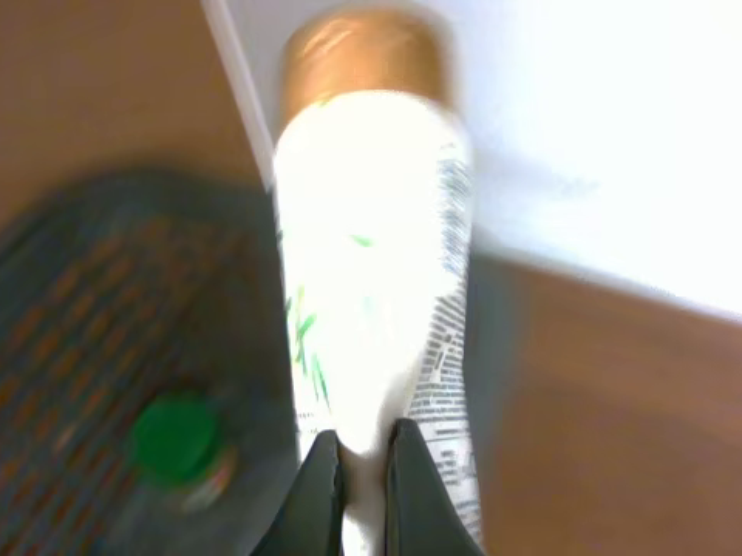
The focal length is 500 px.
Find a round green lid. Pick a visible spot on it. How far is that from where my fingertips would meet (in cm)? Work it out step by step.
Where the fingertips would meet: pixel (349, 456), depth ≈ 9.5 cm
Round green lid: pixel (176, 434), depth ≈ 38.8 cm
Ahead = object depth - fingertip depth = 38.8 - 9.5 = 29.3 cm
Right of the fingertips ≈ -13.7 cm
Down from the fingertips ≈ 8.7 cm
Straight-line distance = √(ahead² + right² + down²) = √(29.3² + (-13.7)² + 8.7²) = 33.5 cm
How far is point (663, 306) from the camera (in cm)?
57.8
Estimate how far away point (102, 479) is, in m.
0.40
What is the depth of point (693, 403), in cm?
50.0
